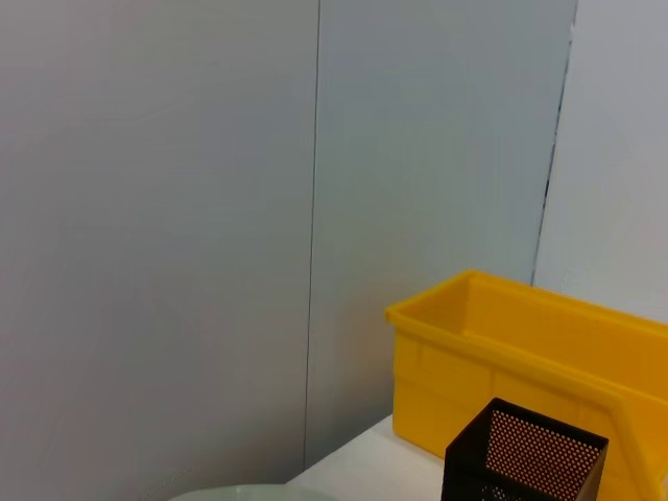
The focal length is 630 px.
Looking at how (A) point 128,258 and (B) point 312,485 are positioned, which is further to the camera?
(B) point 312,485

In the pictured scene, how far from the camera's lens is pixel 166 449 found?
0.45 meters

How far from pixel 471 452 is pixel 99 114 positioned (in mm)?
295

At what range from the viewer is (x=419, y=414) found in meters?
0.52

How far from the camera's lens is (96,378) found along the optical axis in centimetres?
39.5

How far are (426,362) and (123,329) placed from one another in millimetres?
231

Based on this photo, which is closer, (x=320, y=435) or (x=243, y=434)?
(x=243, y=434)

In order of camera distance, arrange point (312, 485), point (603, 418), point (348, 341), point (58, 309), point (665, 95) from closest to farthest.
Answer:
point (58, 309) → point (603, 418) → point (312, 485) → point (348, 341) → point (665, 95)

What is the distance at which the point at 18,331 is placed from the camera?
35.2 cm

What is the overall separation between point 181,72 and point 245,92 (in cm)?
5.1

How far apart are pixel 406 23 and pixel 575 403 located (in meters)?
0.32

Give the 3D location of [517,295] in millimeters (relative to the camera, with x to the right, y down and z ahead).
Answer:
(171, 38, 572)

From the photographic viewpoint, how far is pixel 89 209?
36.2cm

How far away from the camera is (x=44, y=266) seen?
35.2cm

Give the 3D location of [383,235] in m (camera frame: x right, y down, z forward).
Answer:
(0.051, -0.016, 0.571)

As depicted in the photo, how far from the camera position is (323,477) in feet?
1.63

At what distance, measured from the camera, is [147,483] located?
1.466ft

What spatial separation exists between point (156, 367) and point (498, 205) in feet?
1.44

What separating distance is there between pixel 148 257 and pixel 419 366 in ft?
0.76

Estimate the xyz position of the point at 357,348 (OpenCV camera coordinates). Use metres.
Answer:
(0.028, 0.088, 0.587)

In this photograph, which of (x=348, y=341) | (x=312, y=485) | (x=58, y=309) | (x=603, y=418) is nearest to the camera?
(x=58, y=309)

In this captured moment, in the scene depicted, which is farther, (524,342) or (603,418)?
(524,342)

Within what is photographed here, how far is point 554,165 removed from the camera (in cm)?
77.7
